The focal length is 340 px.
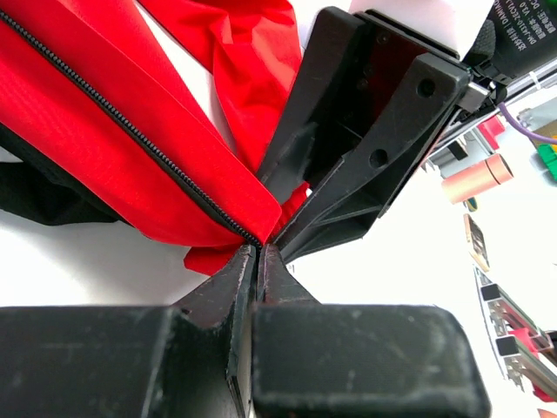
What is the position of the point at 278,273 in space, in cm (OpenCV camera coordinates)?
(0.2, 1.9, 10.6)

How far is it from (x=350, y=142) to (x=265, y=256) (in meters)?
0.093

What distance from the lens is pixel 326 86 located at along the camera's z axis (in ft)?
0.521

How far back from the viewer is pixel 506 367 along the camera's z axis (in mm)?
579

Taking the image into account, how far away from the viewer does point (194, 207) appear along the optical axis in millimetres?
147

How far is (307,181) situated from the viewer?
218 millimetres

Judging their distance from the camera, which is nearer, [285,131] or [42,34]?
[42,34]

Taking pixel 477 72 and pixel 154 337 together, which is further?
pixel 477 72

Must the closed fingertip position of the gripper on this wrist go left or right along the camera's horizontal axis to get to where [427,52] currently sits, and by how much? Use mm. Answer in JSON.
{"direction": "right", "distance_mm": 69}

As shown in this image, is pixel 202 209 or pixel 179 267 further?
pixel 179 267

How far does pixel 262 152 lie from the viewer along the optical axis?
0.278 m

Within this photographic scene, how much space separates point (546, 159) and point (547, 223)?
1.601ft

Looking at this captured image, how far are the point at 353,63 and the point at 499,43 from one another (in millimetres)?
88

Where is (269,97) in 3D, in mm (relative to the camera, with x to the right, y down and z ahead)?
(-2, -102, 302)

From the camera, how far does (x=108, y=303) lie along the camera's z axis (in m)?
0.186

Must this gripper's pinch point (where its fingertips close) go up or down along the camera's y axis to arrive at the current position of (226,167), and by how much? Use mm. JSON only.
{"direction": "up", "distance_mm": 36}

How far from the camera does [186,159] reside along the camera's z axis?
141 mm

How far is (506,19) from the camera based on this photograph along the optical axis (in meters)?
0.175

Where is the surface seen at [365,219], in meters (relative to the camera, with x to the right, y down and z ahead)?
(0.054, 0.004, 0.196)

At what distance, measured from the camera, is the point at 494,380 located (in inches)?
21.12

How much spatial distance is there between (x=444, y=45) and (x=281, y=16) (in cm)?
25.0

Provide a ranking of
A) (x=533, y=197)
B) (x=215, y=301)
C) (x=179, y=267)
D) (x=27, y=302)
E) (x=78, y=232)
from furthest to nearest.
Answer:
(x=533, y=197) > (x=179, y=267) > (x=78, y=232) > (x=27, y=302) > (x=215, y=301)

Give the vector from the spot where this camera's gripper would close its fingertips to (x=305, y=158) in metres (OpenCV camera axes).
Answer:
(0.024, -0.046, 0.040)

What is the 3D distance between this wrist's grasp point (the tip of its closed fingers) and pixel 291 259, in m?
0.033

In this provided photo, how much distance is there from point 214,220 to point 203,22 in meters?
0.272

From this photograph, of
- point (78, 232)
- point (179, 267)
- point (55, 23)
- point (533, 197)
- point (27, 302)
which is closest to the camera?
point (55, 23)

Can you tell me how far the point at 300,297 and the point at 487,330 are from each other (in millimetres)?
681
